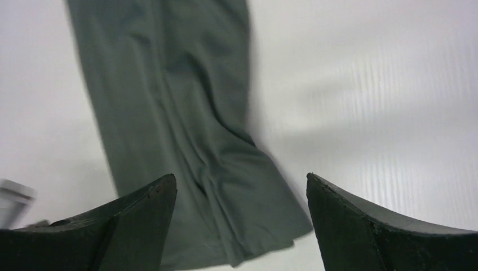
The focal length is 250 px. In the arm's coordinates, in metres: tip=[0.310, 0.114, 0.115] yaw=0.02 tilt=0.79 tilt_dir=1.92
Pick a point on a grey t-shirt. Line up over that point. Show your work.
Grey t-shirt: pixel (169, 113)
Where the gripper would land: (272, 157)
Error right in the picture ≈ -0.112 m
Error up in the picture ≈ 0.044 m
Picture right, in the arm's axes = (cos(yaw), sin(yaw)) = (cos(0.02), sin(0.02)) = (1.000, 0.020)
Picture up, in the arm's axes = (-sin(yaw), cos(yaw)) = (-0.020, 1.000)
Move = error right · picture right + error up · picture up = -0.112 · (1.000, 0.020) + 0.044 · (-0.020, 1.000) = (-0.113, 0.042) m
New position = tip + move = (0.310, 0.114) + (-0.113, 0.042) = (0.197, 0.156) m
Distance to move = √((-0.113)² + 0.042²) = 0.121 m
Lined up to begin with (within 0.02 m)? 0.121 ≥ 0.02, so no
